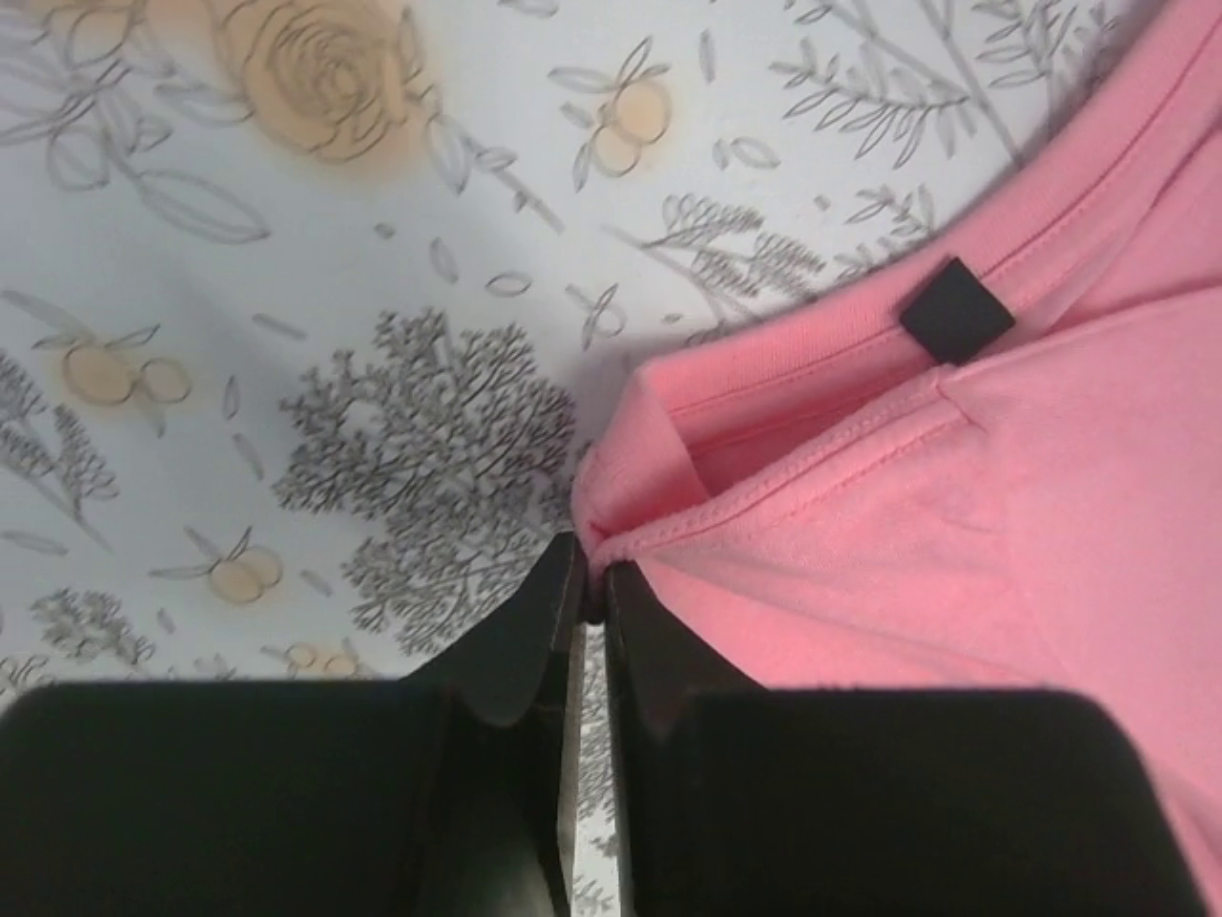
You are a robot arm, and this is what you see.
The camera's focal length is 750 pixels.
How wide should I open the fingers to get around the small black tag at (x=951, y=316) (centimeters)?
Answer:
1.6 cm
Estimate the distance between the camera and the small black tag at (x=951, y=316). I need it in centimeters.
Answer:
14.6 cm
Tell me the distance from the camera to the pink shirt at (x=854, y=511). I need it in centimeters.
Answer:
15.7 cm
